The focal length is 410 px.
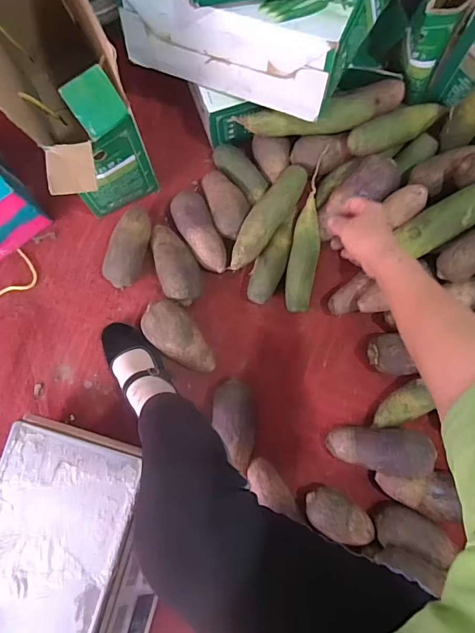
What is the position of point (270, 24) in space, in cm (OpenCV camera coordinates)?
(4.6, -41.2, 57.9)

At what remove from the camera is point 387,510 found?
2.296 feet

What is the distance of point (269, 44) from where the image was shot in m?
0.603

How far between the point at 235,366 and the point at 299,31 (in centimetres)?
54.6

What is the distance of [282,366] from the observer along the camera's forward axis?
0.791 meters

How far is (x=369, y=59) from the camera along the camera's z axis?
757 mm

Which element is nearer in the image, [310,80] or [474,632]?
[474,632]

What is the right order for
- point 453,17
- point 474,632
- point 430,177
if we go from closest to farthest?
point 474,632 → point 453,17 → point 430,177

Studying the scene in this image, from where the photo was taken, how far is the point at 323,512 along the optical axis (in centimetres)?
68.1

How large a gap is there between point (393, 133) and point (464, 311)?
0.474 m

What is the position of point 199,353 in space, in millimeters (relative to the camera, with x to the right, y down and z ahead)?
(-68, 67, 745)

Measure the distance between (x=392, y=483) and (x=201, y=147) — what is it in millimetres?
742

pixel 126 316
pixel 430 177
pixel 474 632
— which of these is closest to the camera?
pixel 474 632

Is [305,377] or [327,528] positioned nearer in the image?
[327,528]

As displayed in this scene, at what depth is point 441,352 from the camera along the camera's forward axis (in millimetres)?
362

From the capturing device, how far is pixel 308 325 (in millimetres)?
793

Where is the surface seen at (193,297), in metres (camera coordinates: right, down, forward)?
(-0.081, -0.035, 0.756)

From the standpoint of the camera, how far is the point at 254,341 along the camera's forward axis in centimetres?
79.8

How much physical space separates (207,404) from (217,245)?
30.0 cm

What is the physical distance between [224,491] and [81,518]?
0.357 metres

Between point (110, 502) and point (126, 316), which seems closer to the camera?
point (110, 502)

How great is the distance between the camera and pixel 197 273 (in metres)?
0.765

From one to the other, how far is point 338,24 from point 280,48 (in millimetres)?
85
